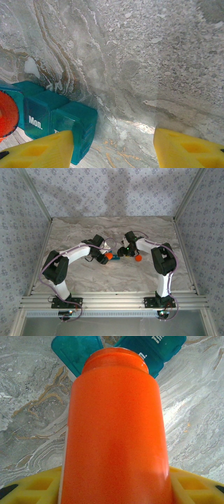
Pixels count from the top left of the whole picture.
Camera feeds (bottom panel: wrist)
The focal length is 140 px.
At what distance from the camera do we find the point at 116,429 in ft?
0.19

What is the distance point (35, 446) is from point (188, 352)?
6.88 inches

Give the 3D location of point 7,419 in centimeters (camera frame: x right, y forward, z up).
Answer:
(-9.1, 11.7, 0.1)

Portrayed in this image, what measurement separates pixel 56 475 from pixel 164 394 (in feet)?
0.40

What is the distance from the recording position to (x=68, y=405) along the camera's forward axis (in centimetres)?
12.4

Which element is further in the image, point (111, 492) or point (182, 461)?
point (182, 461)

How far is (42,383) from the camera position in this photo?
0.388ft

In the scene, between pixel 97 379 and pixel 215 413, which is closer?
pixel 97 379

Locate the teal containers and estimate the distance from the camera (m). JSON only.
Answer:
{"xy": [155, 350], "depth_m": 0.108}

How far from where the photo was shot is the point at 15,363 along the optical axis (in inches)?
4.44

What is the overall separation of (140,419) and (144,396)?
1.3 cm

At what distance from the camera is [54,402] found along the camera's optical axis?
0.400 feet

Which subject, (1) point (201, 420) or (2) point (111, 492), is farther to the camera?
(1) point (201, 420)

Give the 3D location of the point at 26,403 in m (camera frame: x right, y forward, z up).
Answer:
(-0.076, 0.118, 0.015)

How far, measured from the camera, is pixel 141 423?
6.1cm

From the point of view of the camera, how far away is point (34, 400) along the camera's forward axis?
0.12m

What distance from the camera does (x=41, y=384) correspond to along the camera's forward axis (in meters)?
0.12

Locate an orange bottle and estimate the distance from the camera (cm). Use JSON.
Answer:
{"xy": [116, 427], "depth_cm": 5.8}

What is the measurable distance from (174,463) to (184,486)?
9.1 centimetres
